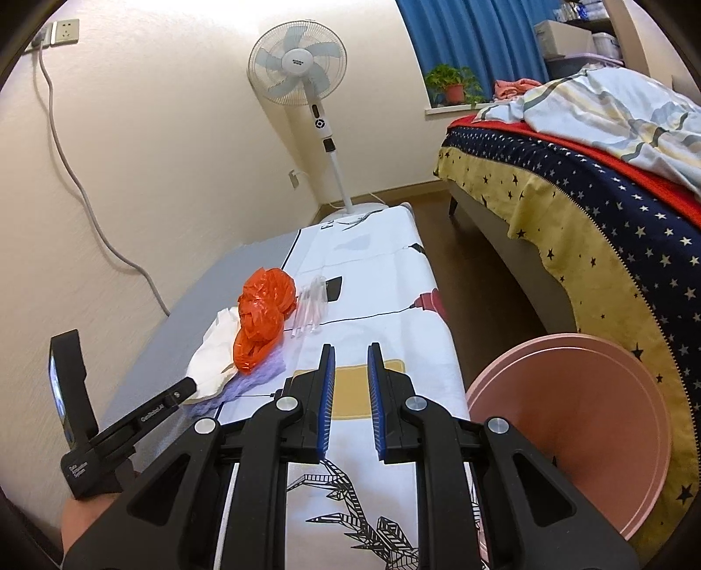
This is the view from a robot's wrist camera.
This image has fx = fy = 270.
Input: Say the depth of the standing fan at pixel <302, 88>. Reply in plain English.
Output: The standing fan at pixel <302, 88> sits 965mm from the camera.
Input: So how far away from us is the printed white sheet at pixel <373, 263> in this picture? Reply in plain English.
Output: Relative to the camera, the printed white sheet at pixel <373, 263> sits at a depth of 390mm.
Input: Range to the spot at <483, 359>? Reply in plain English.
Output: The spot at <483, 359> has a depth from the camera of 601mm.
